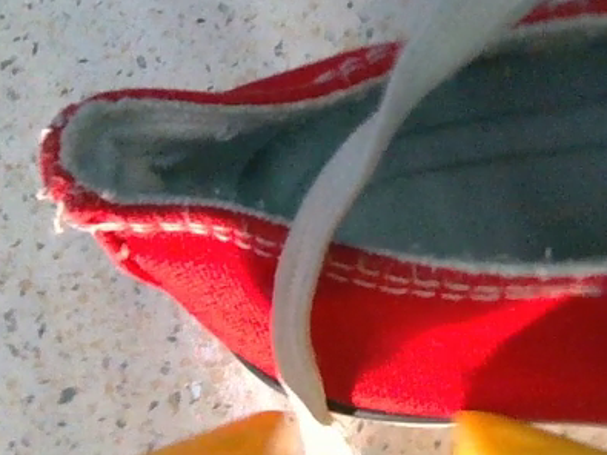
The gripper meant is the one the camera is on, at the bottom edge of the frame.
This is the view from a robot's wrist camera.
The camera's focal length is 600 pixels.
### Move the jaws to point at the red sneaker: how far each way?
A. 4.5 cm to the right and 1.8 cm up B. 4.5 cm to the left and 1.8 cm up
A

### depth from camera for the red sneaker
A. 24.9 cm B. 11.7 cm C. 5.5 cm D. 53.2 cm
B

